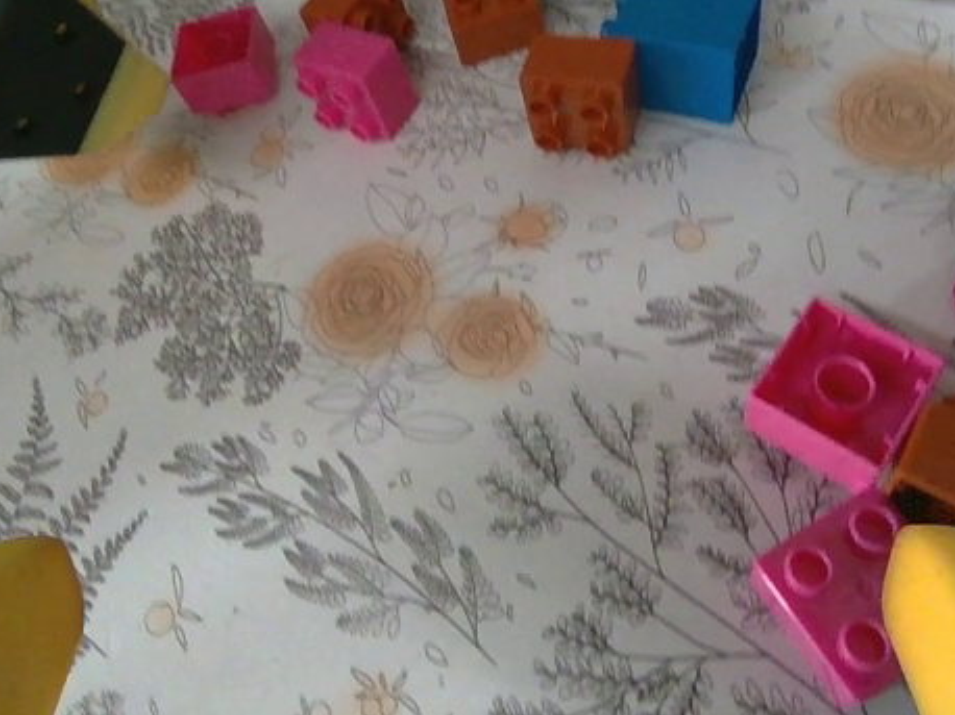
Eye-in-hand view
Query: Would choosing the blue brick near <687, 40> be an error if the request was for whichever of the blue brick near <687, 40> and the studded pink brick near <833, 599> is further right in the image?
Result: yes
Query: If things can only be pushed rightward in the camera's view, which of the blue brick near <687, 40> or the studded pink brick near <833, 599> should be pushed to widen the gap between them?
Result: the studded pink brick
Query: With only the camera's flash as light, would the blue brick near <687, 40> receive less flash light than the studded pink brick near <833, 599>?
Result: yes
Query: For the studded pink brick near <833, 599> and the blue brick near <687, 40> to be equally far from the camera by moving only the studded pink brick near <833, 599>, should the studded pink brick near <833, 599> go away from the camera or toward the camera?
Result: away from the camera
